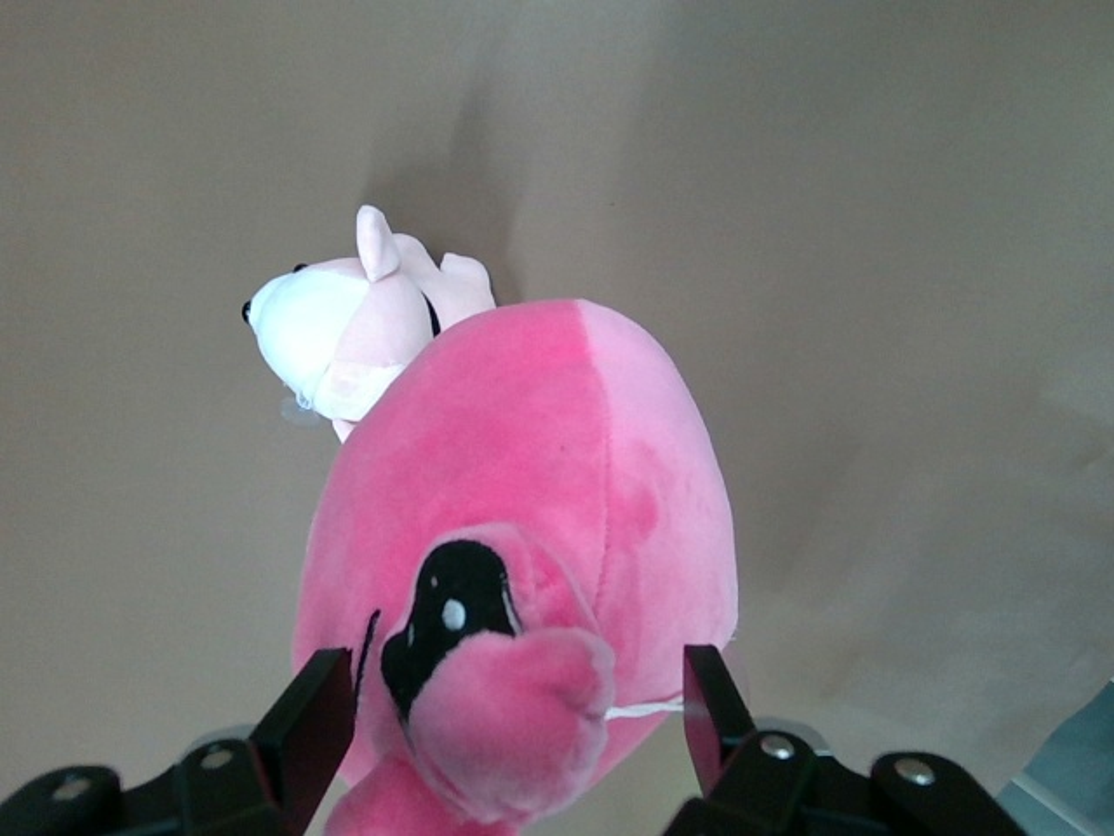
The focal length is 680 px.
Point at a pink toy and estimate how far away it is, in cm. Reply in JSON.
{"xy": [519, 558], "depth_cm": 13.5}
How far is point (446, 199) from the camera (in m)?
0.53
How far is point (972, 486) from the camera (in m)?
0.60
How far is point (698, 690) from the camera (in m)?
0.13
